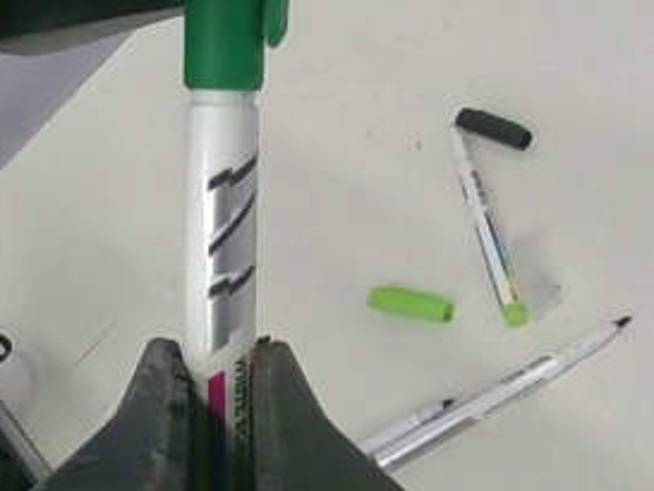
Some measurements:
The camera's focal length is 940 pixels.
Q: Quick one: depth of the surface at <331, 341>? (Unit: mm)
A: Its depth is about 482 mm.
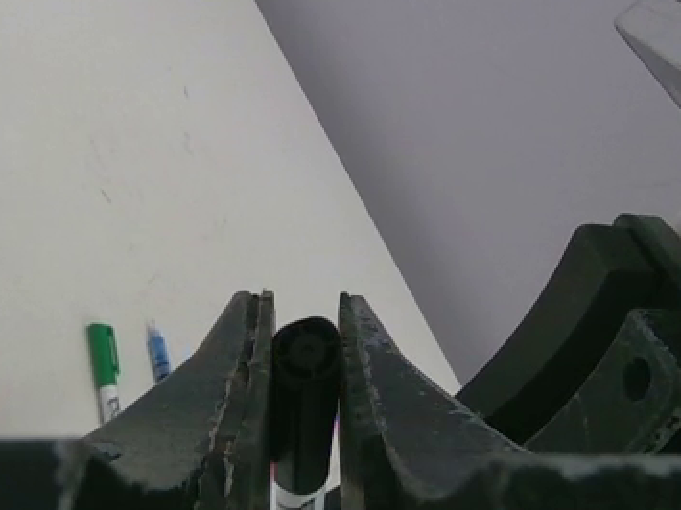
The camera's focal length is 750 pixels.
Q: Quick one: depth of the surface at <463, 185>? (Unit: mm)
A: Its depth is about 737 mm.
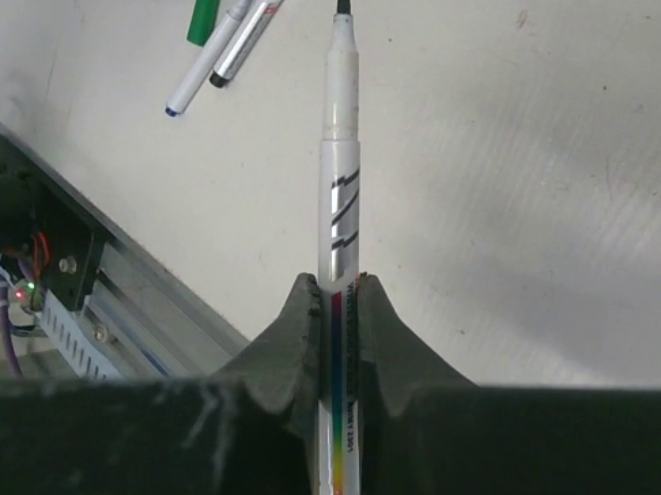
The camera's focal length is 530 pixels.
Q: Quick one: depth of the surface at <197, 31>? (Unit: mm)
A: Its depth is about 291 mm.
